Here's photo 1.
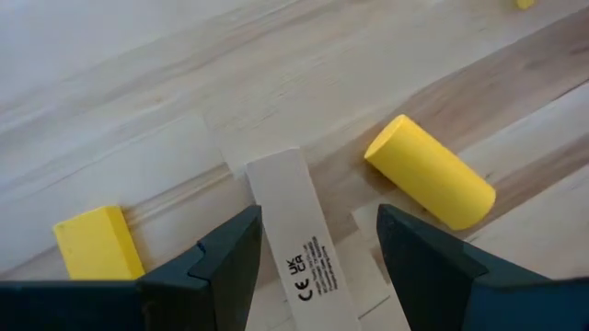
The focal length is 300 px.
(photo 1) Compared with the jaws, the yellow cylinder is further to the right in the image.
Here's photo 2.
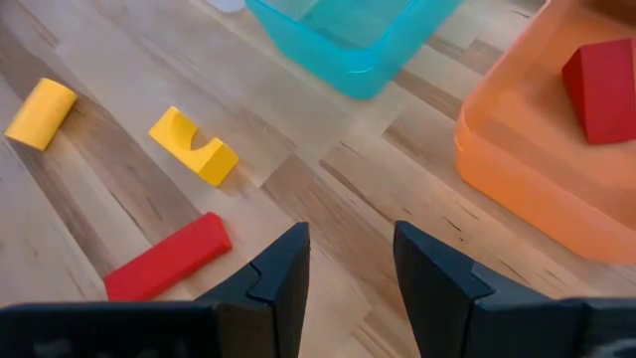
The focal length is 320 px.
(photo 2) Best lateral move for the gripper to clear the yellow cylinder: right.
